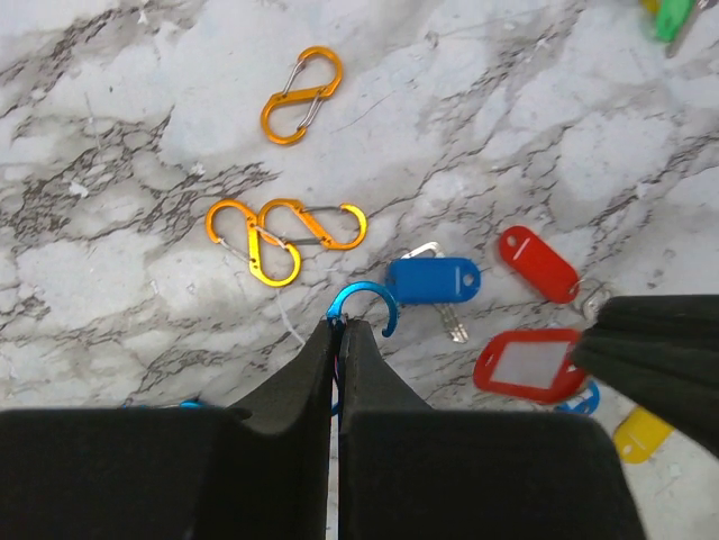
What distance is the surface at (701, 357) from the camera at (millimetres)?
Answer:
About 69 millimetres from the camera.
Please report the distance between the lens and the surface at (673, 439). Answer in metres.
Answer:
Estimated at 0.231 metres.
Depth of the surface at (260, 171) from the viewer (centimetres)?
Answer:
About 21.1 centimetres.
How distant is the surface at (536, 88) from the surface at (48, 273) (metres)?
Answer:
Roughly 0.254 metres.
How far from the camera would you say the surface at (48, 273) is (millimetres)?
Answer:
Somewhere near 203 millimetres.
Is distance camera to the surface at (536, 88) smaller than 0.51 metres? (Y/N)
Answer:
Y
